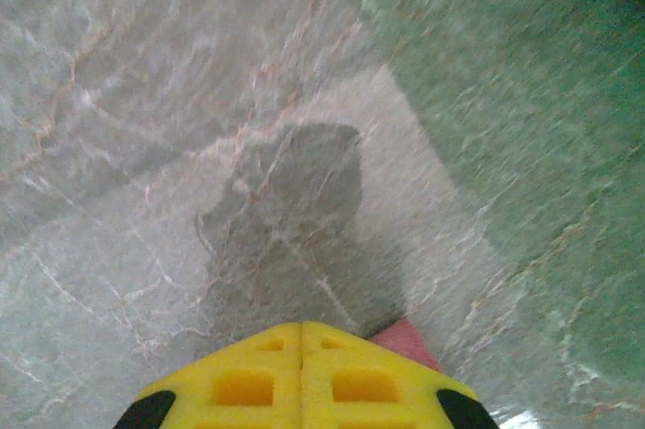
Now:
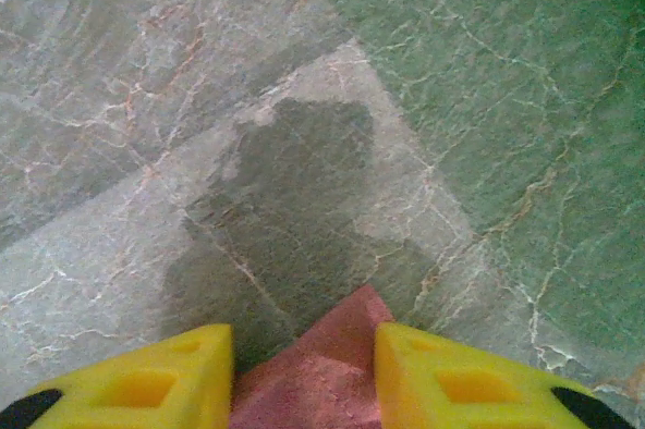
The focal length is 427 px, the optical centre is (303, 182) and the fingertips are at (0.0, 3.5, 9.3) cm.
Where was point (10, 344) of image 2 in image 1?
[119, 336]
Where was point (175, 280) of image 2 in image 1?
[265, 290]
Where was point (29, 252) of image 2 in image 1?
[142, 258]
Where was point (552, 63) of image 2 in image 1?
[590, 126]
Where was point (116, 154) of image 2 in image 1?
[223, 180]
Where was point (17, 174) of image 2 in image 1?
[139, 192]
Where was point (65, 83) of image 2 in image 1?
[185, 119]
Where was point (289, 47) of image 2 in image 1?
[374, 100]
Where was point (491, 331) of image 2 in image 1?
[529, 349]
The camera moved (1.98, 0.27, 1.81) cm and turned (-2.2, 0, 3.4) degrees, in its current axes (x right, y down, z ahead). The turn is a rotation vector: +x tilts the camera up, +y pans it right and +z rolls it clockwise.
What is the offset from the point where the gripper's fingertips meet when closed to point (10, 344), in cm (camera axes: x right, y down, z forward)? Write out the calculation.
Match in image 1: (119, 336)
Lens distortion: small
Without the rotation = (119, 336) rotated by (2.2, 0, -3.4) degrees = (130, 328)
Disparity in x = 130 − 10 = 120 px
Pixels from centre = 130 − 303 = -173 px
Depth = (focal length × move right − pixels from centre × move ahead) / disparity = (427 × 1.98 − (-173) × 1.81) / 120 = (845.46 − (-313.13)) / 120 = 1158.59 / 120 = 9.7 cm
Right of the camera = (x − centre x) × depth / focal length = (10 − 303) × 9.7 / 427 = -6.7 cm
Down from the camera = (y − centre y) × depth / focal length = (344 − 182) × 9.7 / 427 = 3.7 cm
From the fingertips = (right, down, depth) − fingertips = (-6.7, 3.7, 9.7) − (0.0, 3.5, 9.3) = (-6.7, 0.2, 0.4) cm
Between the fingers? no
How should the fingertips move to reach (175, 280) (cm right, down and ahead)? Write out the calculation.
Match in image 1: (265, 290)
Lens distortion: small
Without the rotation = (265, 290) rotated by (2.2, 0, -3.4) degrees = (271, 275)
Disparity in x = 271 − 175 = 96 px
Pixels from centre = 271 − 303 = -32 px
Depth = (focal length × move right − pixels from centre × move ahead) / disparity = (427 × 1.98 − (-32) × 1.81) / 96 = (845.46 − (-57.92)) / 96 = 903.38 / 96 = 9.4 cm
Right of the camera = (x − centre x) × depth / focal length = (175 − 303) × 9.4 / 427 = -2.8 cm
Down from the camera = (y − centre y) × depth / focal length = (280 − 182) × 9.4 / 427 = 2.2 cm
From the fingertips = (right, down, depth) − fingertips = (-2.8, 2.2, 9.4) − (0.0, 3.5, 9.3) = (-2.8, -1.3, 0.1) cm
Between the fingers? maybe
